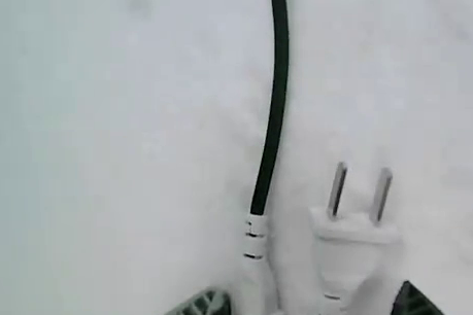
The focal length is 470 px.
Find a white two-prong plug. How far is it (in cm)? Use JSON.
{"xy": [351, 240], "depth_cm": 12.8}
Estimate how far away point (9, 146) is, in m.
0.23
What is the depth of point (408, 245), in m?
0.13
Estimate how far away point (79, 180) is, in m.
0.20
